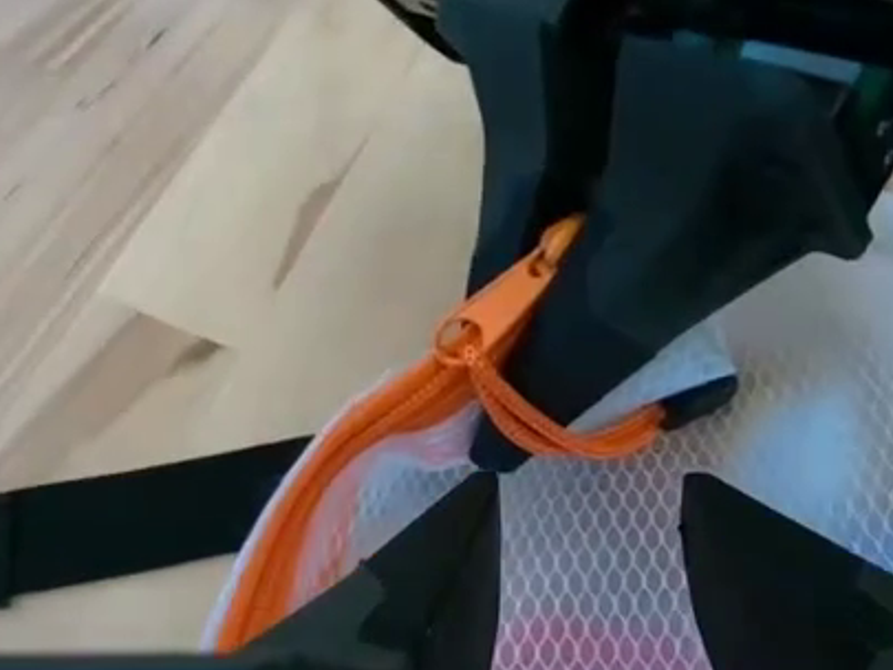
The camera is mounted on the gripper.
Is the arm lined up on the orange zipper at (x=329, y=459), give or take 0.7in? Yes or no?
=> no
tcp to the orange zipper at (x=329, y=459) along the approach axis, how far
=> That'd be 12mm.
